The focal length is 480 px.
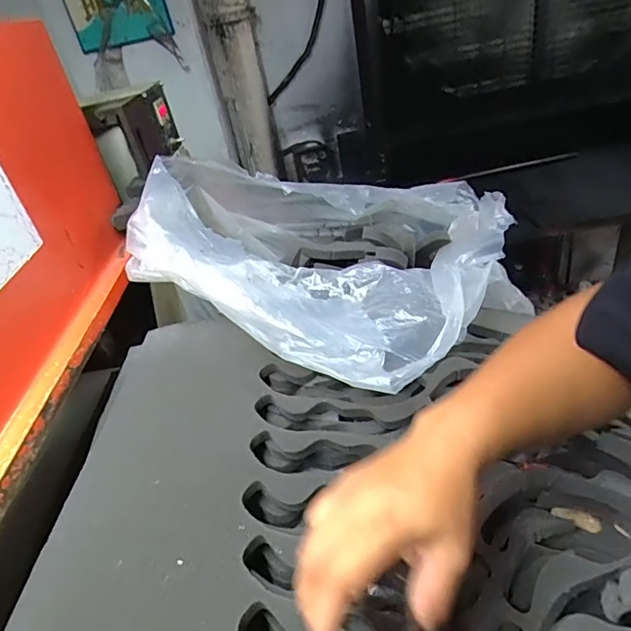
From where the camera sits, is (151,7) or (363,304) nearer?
(363,304)

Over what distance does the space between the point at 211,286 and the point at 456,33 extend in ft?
4.311

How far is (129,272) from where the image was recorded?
68.1 centimetres

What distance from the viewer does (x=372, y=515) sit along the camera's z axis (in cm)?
27.8

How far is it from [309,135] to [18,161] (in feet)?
4.224

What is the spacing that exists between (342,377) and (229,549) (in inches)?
7.45

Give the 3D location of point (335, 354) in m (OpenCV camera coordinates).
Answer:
(0.022, 0.042, 0.521)

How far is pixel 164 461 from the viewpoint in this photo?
1.622ft

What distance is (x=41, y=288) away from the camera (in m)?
0.552

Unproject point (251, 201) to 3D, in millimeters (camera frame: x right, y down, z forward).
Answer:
(-115, -205, 864)

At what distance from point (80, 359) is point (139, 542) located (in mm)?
240

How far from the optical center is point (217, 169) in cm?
77.1

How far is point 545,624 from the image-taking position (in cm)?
32.0

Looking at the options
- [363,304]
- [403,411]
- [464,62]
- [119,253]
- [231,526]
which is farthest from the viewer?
[464,62]

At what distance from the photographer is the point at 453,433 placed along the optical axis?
32.1cm

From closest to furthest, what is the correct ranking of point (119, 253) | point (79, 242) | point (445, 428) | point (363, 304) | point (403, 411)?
point (445, 428), point (403, 411), point (363, 304), point (79, 242), point (119, 253)

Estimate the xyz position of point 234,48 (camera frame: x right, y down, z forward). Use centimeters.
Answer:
(-23.0, -76.2, 137.5)

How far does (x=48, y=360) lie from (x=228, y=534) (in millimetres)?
288

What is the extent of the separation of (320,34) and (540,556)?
4.912 feet

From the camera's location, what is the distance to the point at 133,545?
16.10 inches

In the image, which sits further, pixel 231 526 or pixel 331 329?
pixel 331 329

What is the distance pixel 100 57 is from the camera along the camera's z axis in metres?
1.360

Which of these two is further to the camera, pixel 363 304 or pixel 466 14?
pixel 466 14
